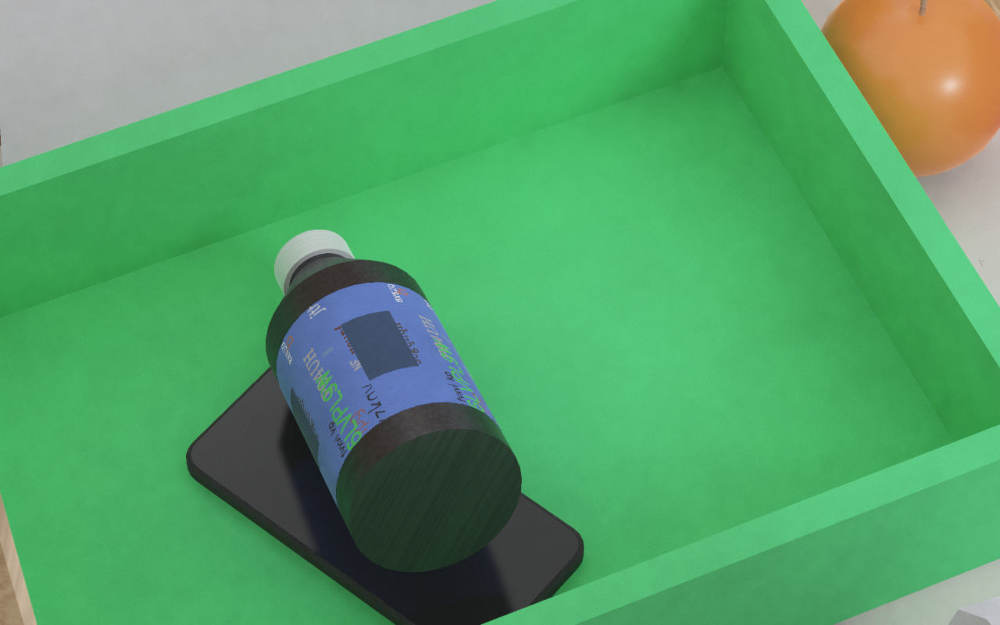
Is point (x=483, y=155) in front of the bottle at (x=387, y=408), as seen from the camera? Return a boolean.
false
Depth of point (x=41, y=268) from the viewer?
114.5 centimetres
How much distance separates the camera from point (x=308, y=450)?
111.3 centimetres
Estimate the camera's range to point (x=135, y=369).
114.4 centimetres
